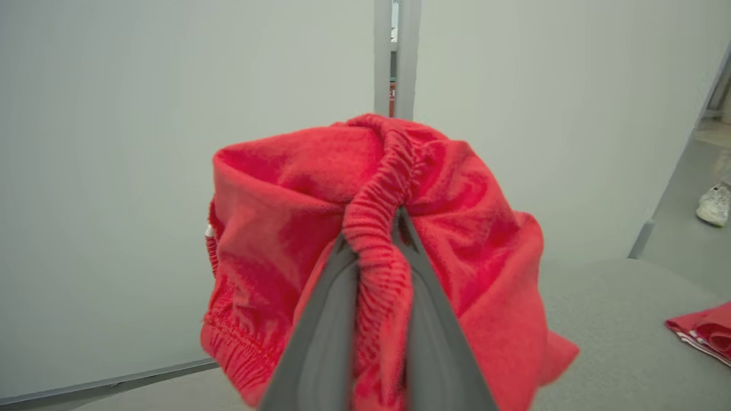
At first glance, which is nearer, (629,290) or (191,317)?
(629,290)

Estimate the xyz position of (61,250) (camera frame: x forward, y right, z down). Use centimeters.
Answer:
(51.0, -59.4, 10.9)

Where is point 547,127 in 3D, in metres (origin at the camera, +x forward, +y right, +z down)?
(0.616, 0.408, -0.151)

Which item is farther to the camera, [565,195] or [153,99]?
[565,195]

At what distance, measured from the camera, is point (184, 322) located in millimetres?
637

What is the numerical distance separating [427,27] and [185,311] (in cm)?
78.2

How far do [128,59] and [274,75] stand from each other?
220mm

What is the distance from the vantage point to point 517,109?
0.58 meters

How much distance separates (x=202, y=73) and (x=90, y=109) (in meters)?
0.19

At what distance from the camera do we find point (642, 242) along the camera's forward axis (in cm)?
86.5

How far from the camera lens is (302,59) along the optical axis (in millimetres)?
464

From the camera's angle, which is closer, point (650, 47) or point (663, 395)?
point (663, 395)

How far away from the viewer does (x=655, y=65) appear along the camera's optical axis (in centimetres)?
60.6

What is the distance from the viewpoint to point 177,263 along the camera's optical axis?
1.875 ft

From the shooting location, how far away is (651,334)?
0.40 metres

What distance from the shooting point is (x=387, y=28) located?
47.1cm

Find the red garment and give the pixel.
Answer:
[274,188]

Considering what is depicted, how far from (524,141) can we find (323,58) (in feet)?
1.53
